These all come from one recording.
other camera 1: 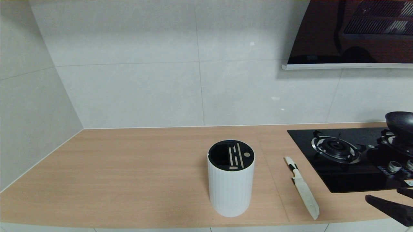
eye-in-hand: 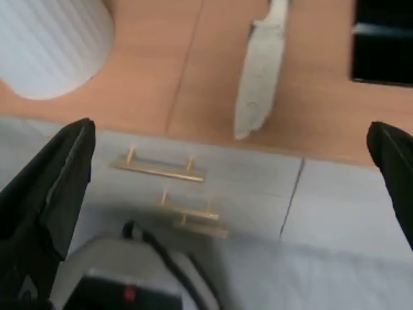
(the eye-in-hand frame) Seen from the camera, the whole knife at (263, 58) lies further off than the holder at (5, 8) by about 0.11 m.
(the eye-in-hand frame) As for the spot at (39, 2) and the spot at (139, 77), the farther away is the spot at (139, 77).
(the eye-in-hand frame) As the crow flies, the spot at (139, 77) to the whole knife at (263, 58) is 0.16 m.
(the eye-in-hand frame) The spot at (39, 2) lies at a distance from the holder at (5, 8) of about 0.03 m.
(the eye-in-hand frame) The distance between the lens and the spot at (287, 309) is 1.09 m.
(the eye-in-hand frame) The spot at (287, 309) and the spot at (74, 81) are 0.95 m apart.
